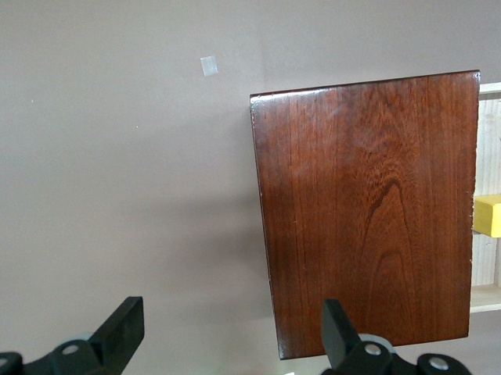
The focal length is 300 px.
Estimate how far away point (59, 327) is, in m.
0.616
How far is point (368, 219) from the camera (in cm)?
36.5
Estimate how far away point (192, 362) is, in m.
0.641
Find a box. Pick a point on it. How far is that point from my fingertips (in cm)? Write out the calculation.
Where the fingertips would meet: at (233, 305), depth ≈ 16.4 cm
Box: at (368, 212), depth ≈ 36.3 cm
Forward = object depth − fingertip depth = 36.3 − 16.4 = 19.9 cm
Right of the fingertips ≈ 14.9 cm
Down from the fingertips ≈ -3.7 cm
Straight-line distance = √(forward² + right² + down²) = √(19.9² + 14.9² + (-3.7)²) = 25.1 cm
